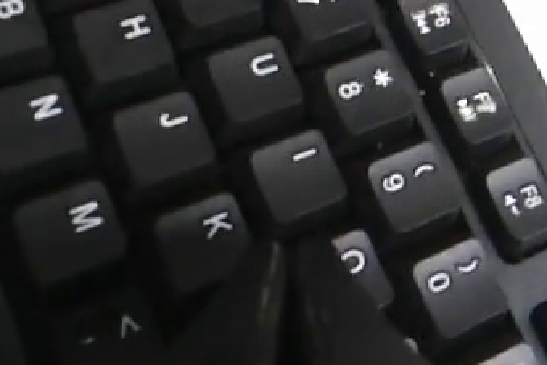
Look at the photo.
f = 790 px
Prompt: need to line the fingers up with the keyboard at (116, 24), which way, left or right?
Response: left

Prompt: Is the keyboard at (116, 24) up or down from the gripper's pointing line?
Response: Up

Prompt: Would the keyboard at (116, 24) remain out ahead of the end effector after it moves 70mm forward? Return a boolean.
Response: False

